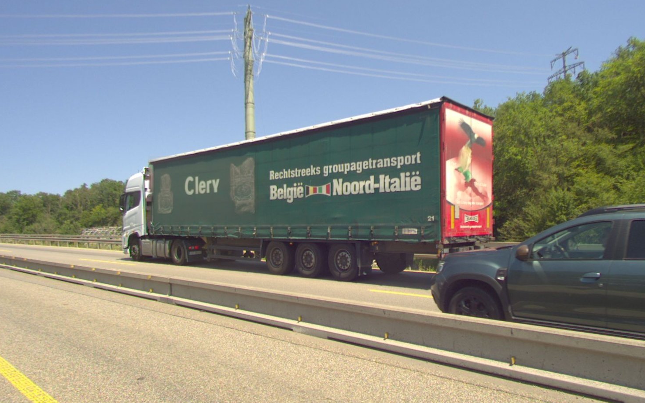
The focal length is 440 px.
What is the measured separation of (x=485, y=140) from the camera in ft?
27.9

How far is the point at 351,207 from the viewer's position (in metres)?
10.9

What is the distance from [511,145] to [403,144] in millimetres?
2310

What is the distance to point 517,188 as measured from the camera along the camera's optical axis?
9.41 metres

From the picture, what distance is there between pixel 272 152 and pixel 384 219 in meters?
4.57

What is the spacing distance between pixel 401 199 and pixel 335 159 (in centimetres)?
232

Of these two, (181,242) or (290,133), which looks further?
(181,242)

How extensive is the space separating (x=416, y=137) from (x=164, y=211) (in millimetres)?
11556

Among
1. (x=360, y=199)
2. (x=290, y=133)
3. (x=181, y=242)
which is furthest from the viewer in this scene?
(x=181, y=242)

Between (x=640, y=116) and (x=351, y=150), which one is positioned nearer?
(x=351, y=150)

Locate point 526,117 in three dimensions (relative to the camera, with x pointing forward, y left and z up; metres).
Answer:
(9.99, -4.73, 1.89)

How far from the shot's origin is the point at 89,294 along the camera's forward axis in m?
10.4

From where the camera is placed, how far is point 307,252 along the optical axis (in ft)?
39.2

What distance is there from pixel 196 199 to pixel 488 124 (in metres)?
10.7

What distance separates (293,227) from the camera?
12353 millimetres

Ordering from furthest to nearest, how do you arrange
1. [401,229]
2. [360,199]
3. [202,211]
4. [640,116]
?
[640,116]
[202,211]
[360,199]
[401,229]

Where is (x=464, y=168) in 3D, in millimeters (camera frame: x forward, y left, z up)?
(8807, -2882, 660)

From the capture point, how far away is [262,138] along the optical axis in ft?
43.9

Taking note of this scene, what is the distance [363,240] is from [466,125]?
11.7ft

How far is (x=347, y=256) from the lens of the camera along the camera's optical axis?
10935 millimetres

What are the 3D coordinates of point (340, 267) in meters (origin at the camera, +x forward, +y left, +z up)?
(11.23, -0.48, -1.65)

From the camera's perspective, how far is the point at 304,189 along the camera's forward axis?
12.0 m

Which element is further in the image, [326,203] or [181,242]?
[181,242]
